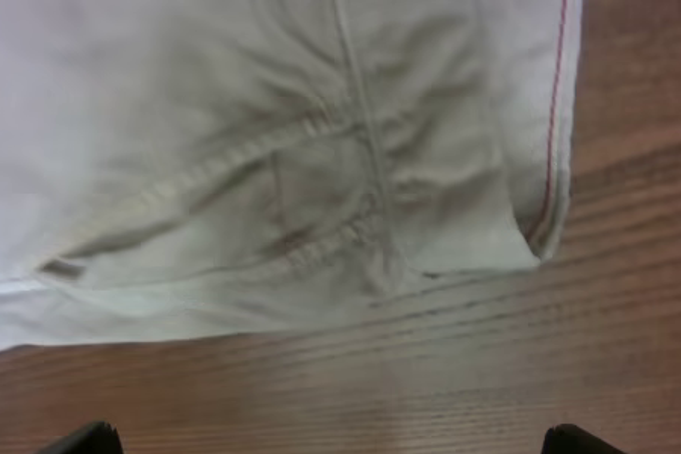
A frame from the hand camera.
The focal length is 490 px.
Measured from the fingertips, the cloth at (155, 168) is 0.119m away.
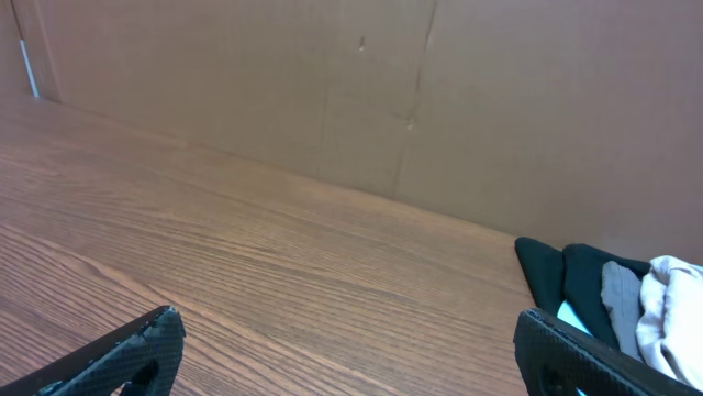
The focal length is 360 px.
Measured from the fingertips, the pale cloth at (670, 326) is 0.399m away.
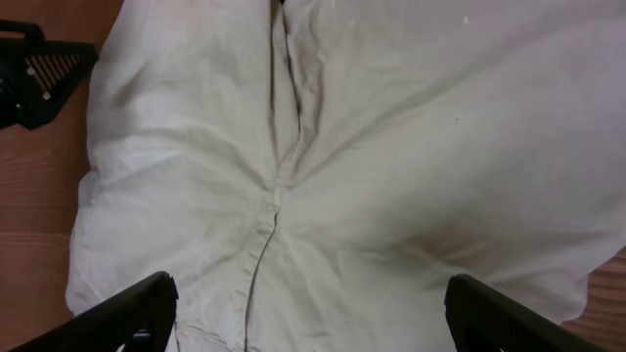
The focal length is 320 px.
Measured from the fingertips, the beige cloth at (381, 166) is 0.188m away.
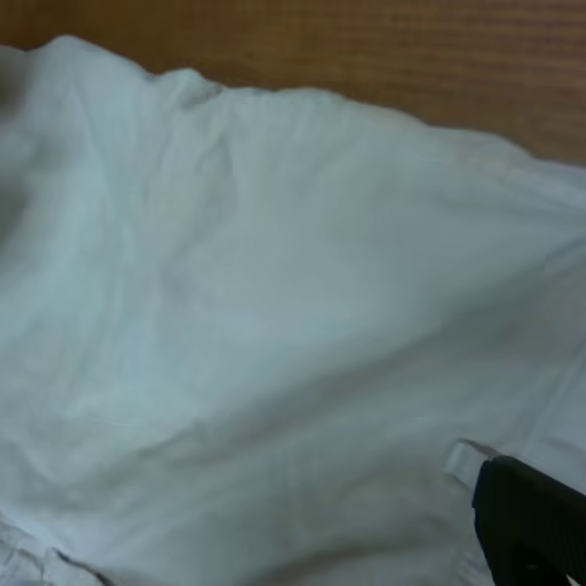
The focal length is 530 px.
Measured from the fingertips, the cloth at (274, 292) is 0.146m away.
